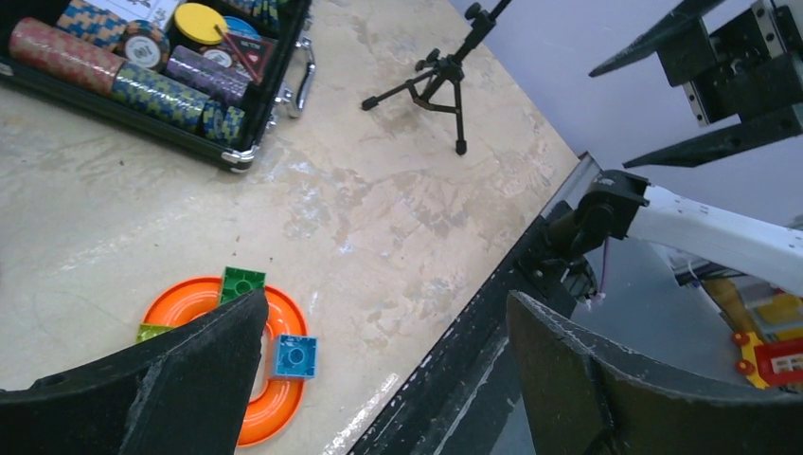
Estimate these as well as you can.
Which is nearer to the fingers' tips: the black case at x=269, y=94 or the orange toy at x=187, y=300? the orange toy
